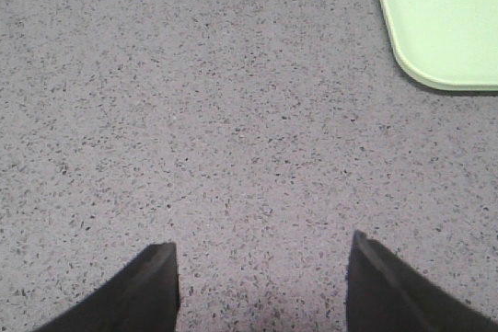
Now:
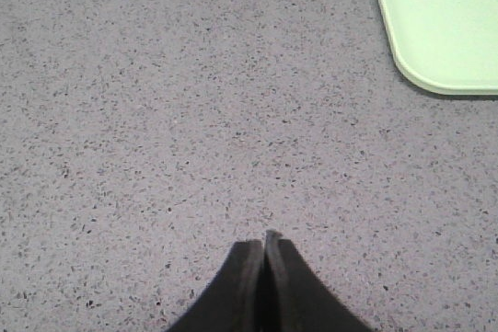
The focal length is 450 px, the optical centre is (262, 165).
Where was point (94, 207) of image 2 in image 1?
[93, 204]
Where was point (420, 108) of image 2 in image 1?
[420, 103]
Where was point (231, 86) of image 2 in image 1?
[230, 82]
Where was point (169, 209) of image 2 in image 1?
[168, 205]
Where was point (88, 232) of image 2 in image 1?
[87, 229]
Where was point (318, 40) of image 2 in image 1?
[317, 36]
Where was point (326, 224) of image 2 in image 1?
[326, 221]
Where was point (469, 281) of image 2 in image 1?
[469, 278]
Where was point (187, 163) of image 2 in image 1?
[186, 159]
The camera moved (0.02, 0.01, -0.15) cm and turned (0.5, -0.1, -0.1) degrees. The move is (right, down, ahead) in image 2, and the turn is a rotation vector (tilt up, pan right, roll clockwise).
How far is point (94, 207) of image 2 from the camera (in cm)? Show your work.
In image 1: (93, 204)
Lens distortion: small
Without the rotation = (93, 204) rotated by (-0.5, 0.1, 0.1) degrees = (94, 208)
Parallax in y = 208 - 207 = 1 px, too small to triangulate
Estimated depth ~ 25.1 cm
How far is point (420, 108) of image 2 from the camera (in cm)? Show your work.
In image 1: (420, 103)
Lens distortion: small
Without the rotation = (420, 103) rotated by (-0.5, 0.1, 0.1) degrees = (421, 107)
Parallax in x = 421 - 420 = 1 px, too small to triangulate
Estimated depth ~ 30.3 cm
